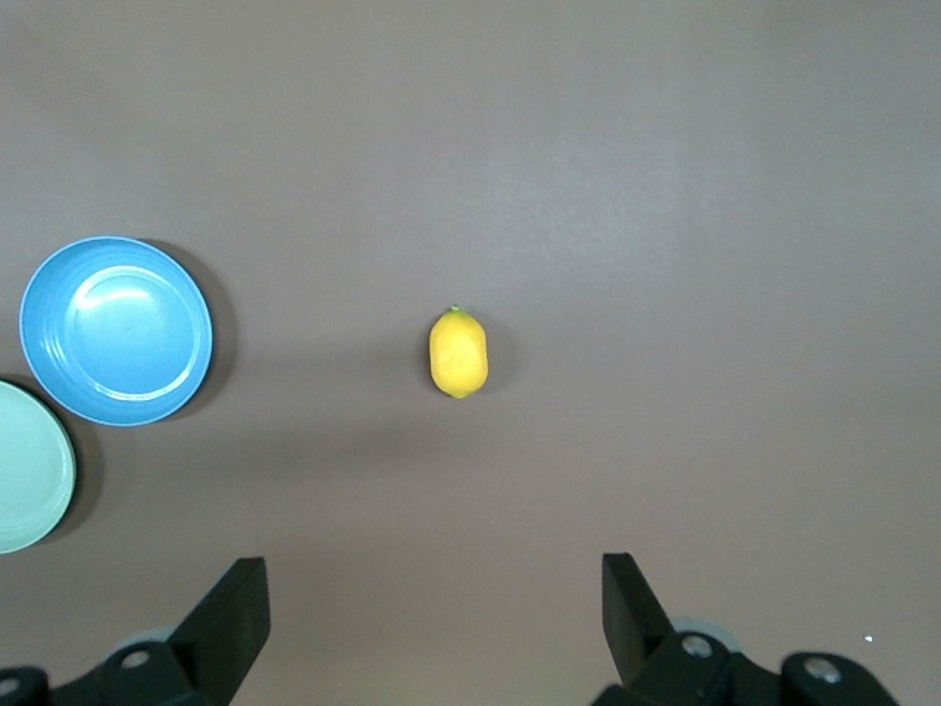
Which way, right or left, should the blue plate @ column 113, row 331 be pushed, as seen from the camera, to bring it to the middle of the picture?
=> right
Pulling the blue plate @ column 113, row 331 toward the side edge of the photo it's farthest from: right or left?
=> right
